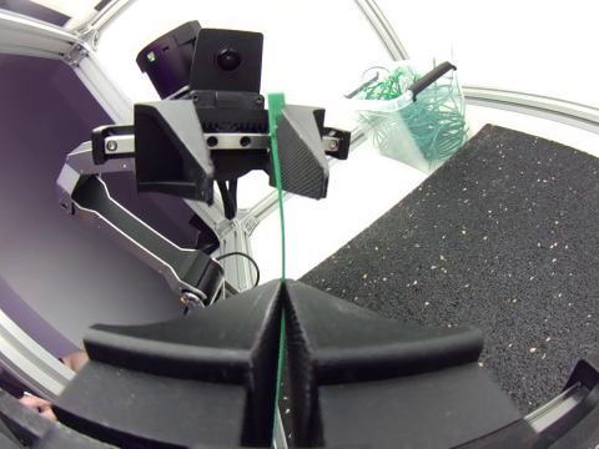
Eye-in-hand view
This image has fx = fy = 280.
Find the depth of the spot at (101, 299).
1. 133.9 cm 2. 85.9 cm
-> 1
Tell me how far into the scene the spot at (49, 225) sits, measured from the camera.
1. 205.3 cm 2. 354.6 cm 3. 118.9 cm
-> 3
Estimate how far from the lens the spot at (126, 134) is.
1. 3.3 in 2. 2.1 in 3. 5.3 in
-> 3
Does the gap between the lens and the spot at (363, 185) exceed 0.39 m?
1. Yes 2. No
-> 1
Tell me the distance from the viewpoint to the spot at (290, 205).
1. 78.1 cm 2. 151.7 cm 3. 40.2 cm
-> 1
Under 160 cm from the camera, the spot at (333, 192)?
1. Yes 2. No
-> 1
